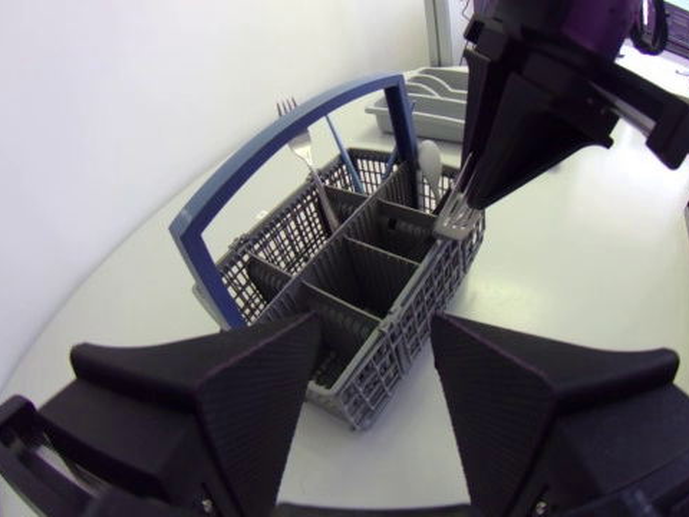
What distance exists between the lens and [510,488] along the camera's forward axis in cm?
4.9

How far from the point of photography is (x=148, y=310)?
406 millimetres

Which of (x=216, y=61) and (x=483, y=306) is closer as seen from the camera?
(x=483, y=306)

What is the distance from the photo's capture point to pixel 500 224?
37.1cm

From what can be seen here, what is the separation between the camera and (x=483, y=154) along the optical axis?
0.153 metres

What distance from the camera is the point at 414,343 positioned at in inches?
9.32

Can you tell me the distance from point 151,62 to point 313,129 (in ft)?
1.267

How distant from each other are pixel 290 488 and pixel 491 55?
340 millimetres

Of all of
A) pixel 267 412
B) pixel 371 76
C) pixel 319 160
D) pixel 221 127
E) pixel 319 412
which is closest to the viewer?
pixel 267 412

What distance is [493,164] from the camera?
13.6cm

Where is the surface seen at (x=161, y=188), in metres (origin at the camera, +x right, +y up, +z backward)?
(-0.393, 0.139, -0.605)

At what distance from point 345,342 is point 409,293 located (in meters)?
0.078

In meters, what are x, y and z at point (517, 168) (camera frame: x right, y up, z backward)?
(0.082, 0.042, -0.136)

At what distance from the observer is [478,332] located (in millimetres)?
72

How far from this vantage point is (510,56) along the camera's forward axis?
12.3 centimetres

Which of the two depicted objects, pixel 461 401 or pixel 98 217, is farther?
pixel 98 217

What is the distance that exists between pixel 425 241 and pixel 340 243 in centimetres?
7.2

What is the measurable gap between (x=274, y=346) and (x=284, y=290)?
155 millimetres

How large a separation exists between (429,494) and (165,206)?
0.655 m

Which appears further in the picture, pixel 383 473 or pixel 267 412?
pixel 383 473

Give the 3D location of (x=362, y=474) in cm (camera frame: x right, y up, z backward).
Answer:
(1.0, -17.8, -22.5)

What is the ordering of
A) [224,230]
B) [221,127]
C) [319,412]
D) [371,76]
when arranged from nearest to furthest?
[371,76] → [319,412] → [224,230] → [221,127]

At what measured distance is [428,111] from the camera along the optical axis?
1.860 ft
